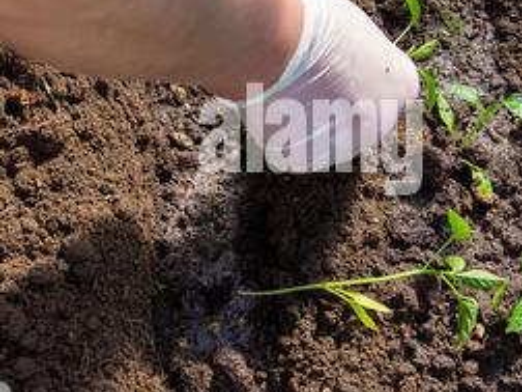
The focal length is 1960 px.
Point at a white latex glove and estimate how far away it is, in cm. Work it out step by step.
Position in the image: (334, 84)
Edges: (291, 171), (365, 15)
Apparent size = √((365 - 291)² + (171 - 15)²) = 173 px
Physical size ≈ 9.8 cm
Distance from the camera = focal length × physical size / apparent size = 1960 × 9.8 / 173 = 111.0 cm
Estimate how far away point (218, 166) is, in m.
1.152
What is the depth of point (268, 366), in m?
1.098
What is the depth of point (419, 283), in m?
1.122
